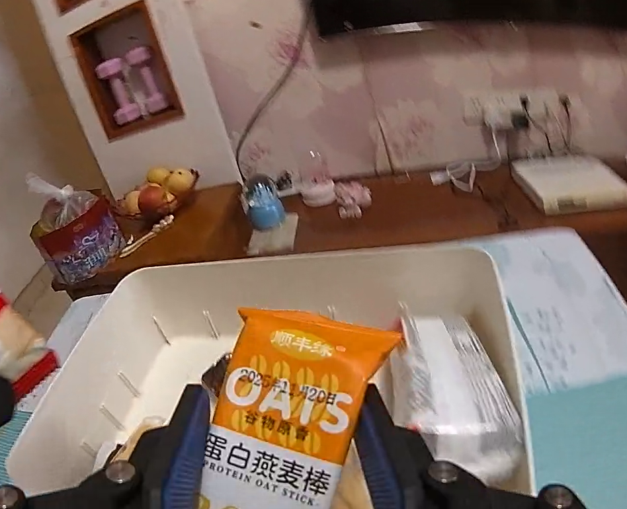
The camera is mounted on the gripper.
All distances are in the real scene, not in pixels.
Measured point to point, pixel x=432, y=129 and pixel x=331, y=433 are 1.23 m apart.
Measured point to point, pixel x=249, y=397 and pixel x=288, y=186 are 1.22 m apart.
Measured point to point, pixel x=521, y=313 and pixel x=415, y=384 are 0.19 m apart.
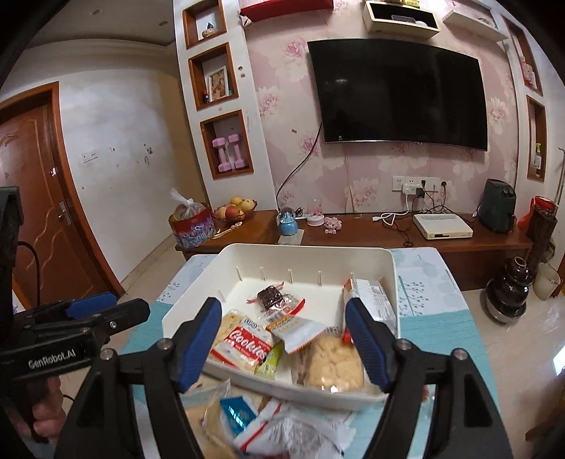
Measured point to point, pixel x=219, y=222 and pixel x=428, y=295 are 1.05 m apart.
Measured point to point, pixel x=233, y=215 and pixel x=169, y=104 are 2.13 m apart.
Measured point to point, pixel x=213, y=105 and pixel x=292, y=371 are 1.30 m apart.
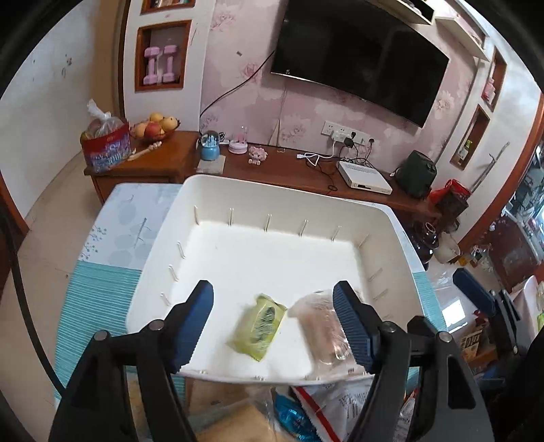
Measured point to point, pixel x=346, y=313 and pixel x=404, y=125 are 1.54 m apart.
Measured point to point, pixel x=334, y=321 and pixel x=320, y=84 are 1.13 m apart.
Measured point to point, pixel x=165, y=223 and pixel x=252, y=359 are 0.18 m apart.
